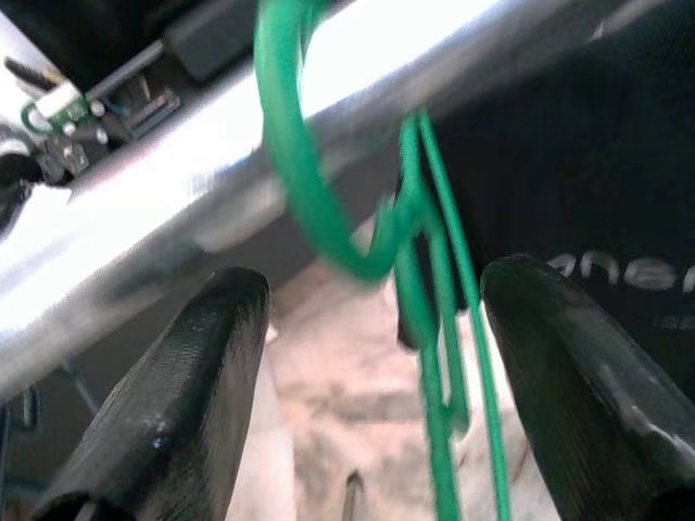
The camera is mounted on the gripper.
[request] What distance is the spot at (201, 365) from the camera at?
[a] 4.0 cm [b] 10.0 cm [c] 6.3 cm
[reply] c
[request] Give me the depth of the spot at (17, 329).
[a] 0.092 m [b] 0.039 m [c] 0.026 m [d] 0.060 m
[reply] a
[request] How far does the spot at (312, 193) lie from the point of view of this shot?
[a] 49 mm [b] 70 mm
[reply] b
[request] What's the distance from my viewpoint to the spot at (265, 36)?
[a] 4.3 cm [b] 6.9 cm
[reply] b
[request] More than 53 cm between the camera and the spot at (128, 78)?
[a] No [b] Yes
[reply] b
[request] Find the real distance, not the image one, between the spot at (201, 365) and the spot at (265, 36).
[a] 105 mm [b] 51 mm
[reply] b
